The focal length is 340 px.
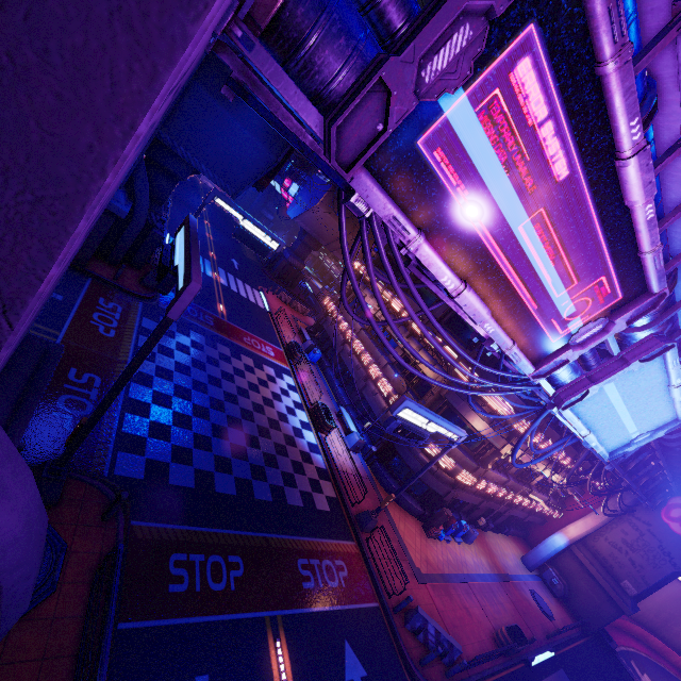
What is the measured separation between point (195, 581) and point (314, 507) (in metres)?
7.03

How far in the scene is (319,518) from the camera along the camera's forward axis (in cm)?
1603

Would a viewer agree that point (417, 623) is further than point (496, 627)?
No

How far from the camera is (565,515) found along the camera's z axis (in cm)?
3369

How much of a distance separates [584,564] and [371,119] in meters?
39.4

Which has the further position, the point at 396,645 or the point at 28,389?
the point at 396,645

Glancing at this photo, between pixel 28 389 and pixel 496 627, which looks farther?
pixel 496 627

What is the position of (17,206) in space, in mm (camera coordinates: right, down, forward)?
(-2056, -850, 2168)

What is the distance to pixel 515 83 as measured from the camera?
380 centimetres

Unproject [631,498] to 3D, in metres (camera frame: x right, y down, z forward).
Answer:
(24.25, 13.17, 28.38)

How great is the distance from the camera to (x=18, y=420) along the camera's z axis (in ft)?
19.6

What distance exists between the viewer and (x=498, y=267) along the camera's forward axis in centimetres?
558

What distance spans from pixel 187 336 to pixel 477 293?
18.2m

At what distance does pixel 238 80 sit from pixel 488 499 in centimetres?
2928

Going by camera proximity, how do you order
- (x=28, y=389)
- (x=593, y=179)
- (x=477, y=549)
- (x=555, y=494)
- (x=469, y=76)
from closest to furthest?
(x=469, y=76) < (x=593, y=179) < (x=28, y=389) < (x=477, y=549) < (x=555, y=494)

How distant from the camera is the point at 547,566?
29.7 m

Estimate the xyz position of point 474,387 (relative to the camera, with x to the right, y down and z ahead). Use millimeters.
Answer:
(7911, 2805, 20172)

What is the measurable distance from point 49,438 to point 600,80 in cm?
1472

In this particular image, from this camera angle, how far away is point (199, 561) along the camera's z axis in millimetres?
10648

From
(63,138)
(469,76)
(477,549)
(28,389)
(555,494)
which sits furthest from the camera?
(555,494)

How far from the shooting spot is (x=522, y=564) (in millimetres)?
29375

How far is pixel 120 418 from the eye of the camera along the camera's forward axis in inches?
496

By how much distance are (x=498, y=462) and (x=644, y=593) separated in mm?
19553
